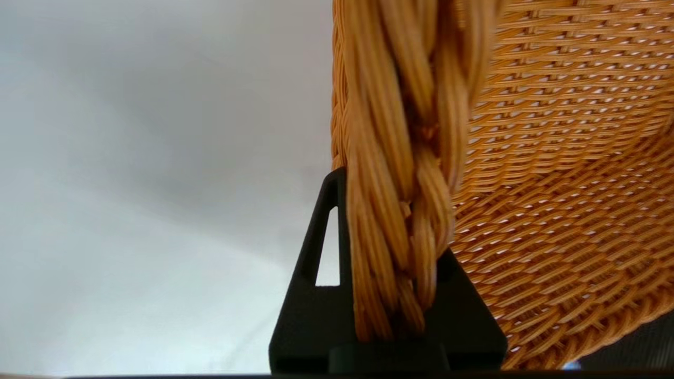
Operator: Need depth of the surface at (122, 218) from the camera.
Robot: 0.188 metres
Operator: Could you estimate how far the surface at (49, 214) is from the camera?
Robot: 0.173 metres
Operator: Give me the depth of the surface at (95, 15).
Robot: 0.145 metres
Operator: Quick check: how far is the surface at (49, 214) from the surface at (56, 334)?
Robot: 0.083 metres
